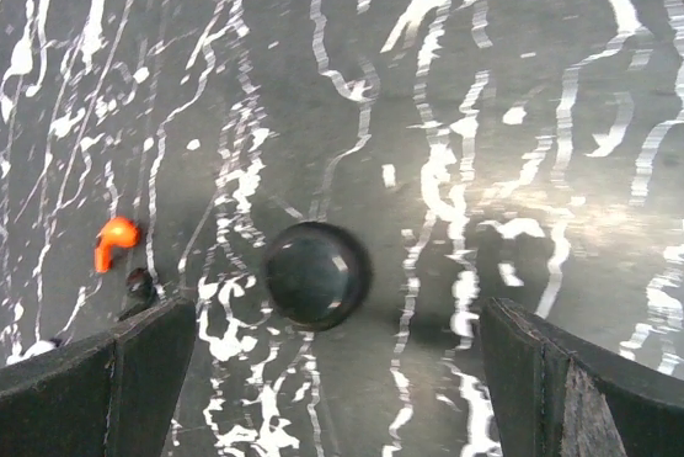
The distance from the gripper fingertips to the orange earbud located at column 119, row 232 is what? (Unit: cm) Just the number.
15.1
